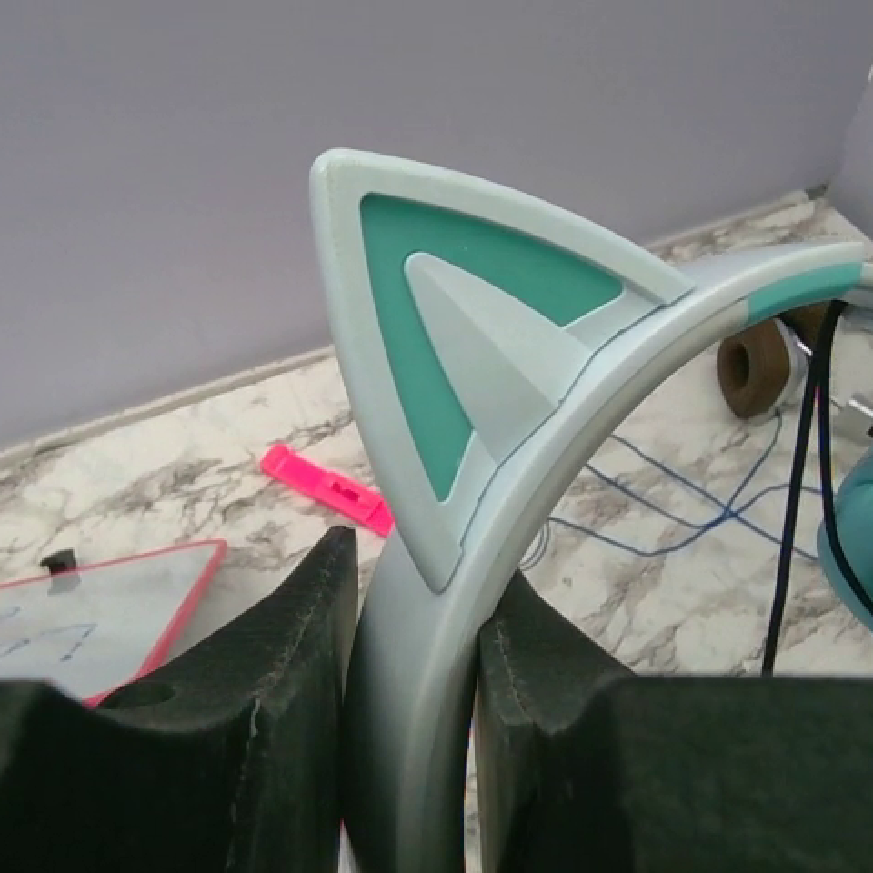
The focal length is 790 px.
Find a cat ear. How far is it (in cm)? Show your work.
Position in the image: (486, 290)
Opposite edges: (315, 228), (544, 419)
Size in the image = sqrt((544 - 315)^2 + (419 - 228)^2) = 298 px
True size ≈ 3.8 cm
Distance = focal length * true size / size in the image = 790 * 3.8 / 298 = 10.1 cm
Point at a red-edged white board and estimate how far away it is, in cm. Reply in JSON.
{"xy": [79, 628], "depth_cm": 40.1}
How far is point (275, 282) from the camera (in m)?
0.656
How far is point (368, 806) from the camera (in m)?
0.103
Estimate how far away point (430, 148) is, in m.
0.617
